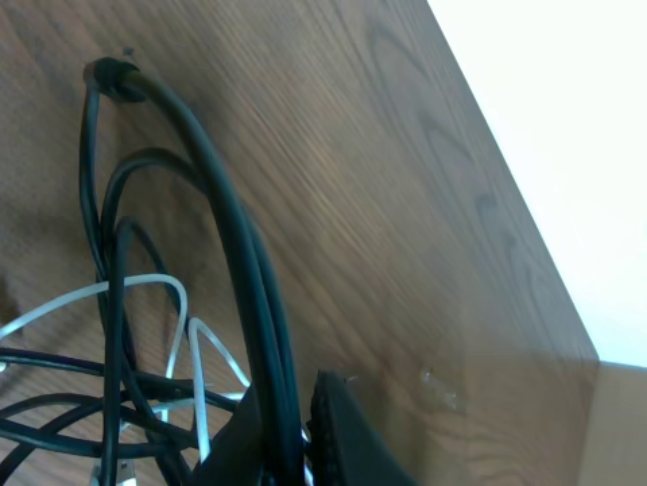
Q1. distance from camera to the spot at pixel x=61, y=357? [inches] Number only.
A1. 8.2

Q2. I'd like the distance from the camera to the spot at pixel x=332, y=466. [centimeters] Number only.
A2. 6.4

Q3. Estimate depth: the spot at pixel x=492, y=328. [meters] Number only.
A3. 0.554

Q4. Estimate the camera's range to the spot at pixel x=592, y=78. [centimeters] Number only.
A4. 46.0

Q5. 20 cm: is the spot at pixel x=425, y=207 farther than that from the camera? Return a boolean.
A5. True

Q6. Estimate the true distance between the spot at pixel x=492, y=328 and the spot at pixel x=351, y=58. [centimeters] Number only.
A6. 37.0

